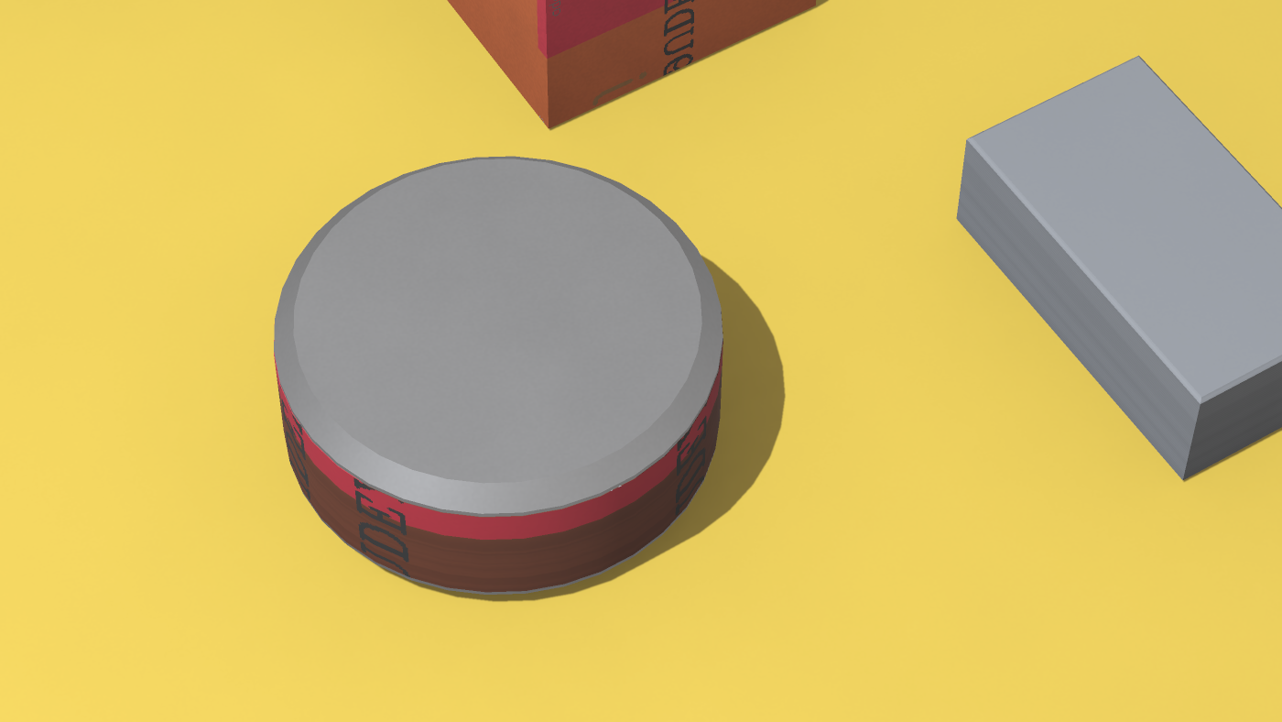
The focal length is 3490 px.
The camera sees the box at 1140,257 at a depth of 68 cm.
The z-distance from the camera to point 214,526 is 67 cm.
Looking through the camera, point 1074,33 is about 75 cm away.
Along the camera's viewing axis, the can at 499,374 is 65 cm out.
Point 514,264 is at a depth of 66 cm.
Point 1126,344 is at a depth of 67 cm.
